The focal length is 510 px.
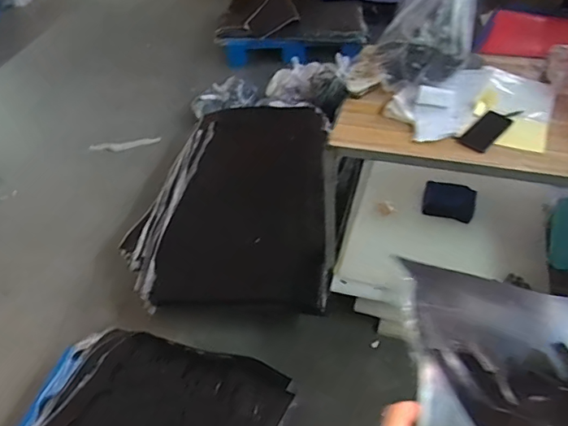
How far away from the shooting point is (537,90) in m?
1.404

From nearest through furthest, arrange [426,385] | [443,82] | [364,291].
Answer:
[426,385]
[443,82]
[364,291]

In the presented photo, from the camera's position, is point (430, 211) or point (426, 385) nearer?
point (426, 385)

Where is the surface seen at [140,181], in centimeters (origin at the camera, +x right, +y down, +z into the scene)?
(-66.7, -14.5, 235.5)

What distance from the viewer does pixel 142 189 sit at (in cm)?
235.7

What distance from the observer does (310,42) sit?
2.827 metres

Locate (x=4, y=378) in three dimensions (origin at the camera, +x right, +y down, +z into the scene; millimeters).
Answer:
(-1024, 606, 1864)

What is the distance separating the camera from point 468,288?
539 mm

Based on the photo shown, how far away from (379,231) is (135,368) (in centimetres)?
88.4

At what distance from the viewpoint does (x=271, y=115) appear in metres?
2.120

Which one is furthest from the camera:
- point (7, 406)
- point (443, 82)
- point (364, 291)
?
point (7, 406)

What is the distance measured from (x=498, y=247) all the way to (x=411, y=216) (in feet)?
0.992

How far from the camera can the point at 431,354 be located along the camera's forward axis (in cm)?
44.4

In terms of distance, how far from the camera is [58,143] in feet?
7.717

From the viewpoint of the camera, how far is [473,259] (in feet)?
5.601

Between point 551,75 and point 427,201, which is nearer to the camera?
point 551,75

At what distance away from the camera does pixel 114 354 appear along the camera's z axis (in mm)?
1393

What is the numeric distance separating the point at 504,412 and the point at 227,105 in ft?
7.001

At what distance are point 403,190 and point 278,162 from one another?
1.404 ft

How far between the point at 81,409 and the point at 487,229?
131.1 centimetres

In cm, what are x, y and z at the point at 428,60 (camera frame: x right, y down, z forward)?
(37.4, -39.3, 130.6)

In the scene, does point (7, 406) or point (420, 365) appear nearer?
point (420, 365)

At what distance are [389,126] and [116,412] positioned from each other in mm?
1011
